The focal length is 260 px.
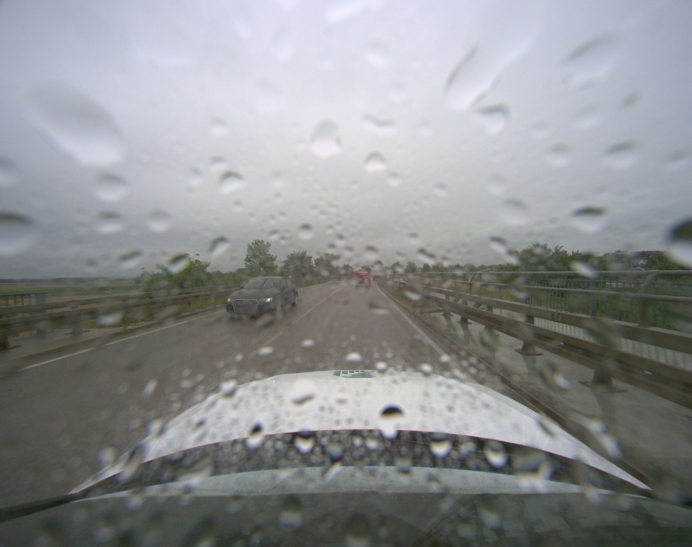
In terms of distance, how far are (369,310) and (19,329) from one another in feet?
30.8

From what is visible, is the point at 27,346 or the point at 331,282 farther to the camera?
the point at 331,282

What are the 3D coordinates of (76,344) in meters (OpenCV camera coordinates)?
(-5.85, 1.53, 5.51)

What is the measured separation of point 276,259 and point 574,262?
122 feet

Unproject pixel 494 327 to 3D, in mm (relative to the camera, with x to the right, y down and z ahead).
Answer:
(2780, 1063, 5005)

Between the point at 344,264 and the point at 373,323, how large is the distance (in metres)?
68.8

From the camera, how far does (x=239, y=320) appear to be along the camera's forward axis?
8.82 metres

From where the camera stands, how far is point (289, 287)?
35.8ft

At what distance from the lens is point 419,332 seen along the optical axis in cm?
681

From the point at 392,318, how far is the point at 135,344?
6.95 meters

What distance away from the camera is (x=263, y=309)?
935cm

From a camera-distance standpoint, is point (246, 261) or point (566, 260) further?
point (566, 260)

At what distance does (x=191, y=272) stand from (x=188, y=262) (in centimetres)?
187

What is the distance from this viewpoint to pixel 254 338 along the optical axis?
6.23 metres

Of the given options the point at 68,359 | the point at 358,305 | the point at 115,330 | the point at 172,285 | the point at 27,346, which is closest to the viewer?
the point at 68,359

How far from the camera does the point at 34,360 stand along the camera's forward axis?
472cm

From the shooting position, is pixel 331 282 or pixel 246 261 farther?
pixel 331 282

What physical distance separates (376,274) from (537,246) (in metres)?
30.5

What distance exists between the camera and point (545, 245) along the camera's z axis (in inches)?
1793

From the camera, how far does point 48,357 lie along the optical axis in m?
4.89

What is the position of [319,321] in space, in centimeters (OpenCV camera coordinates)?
(-102, 159, 840)

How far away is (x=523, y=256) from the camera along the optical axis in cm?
4481

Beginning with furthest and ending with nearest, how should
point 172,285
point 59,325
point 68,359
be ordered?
point 172,285, point 59,325, point 68,359
